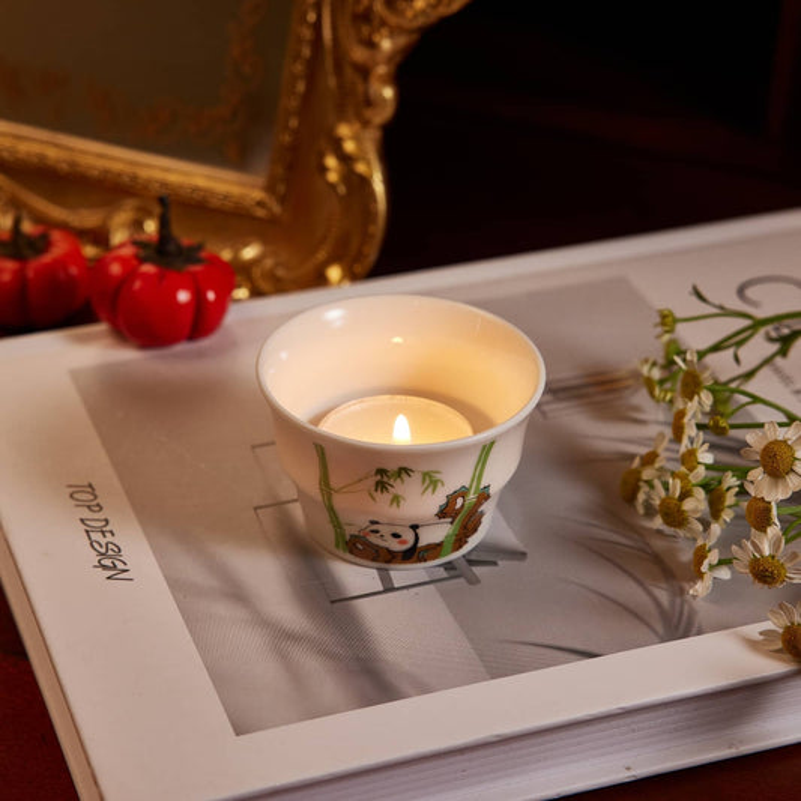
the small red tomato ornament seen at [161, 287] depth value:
598 millimeters
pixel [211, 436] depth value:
575 millimeters
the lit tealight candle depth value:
545 millimeters
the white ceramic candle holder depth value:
567 millimeters
